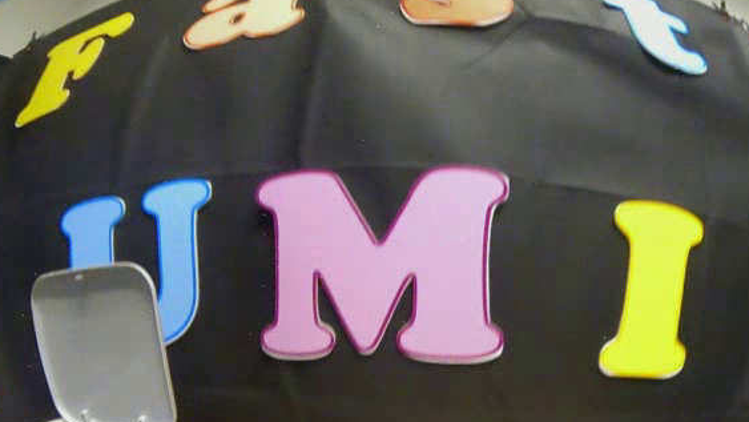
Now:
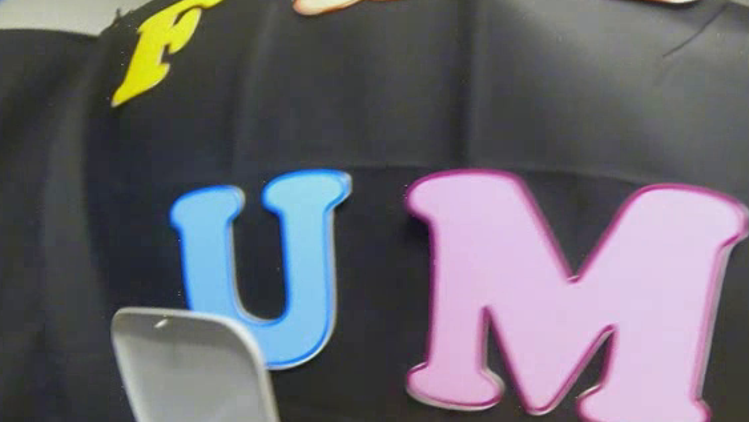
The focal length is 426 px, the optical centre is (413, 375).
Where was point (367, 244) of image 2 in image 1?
[224, 236]
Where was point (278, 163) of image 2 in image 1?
[156, 174]
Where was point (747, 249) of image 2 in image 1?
[510, 207]
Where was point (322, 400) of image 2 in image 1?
[191, 374]
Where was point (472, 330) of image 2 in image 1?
[308, 292]
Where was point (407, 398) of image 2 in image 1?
[262, 355]
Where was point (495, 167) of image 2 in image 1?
[321, 167]
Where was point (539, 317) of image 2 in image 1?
[357, 276]
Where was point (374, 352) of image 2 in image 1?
[231, 324]
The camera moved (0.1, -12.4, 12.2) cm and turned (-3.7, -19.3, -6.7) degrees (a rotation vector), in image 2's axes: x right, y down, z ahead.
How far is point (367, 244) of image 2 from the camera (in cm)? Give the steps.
In image 1: (224, 236)
Lens distortion: too large to triangulate
Depth ≈ 48.4 cm
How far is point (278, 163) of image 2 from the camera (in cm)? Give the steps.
In image 1: (156, 174)
Lens distortion: too large to triangulate
Depth ≈ 48.4 cm
